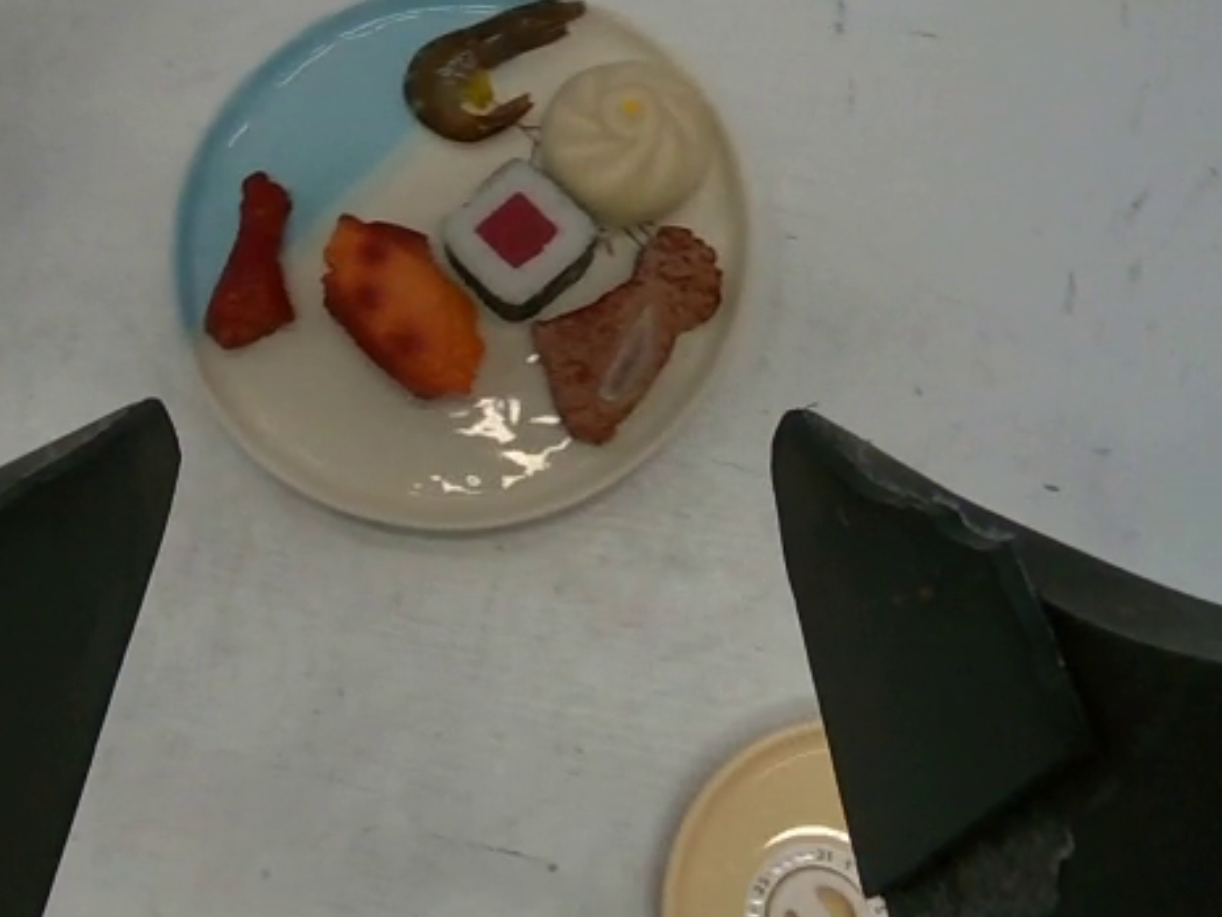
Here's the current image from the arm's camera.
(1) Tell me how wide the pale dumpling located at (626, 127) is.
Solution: 0.056 metres.
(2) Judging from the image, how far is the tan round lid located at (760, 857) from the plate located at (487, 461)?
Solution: 0.146 metres.
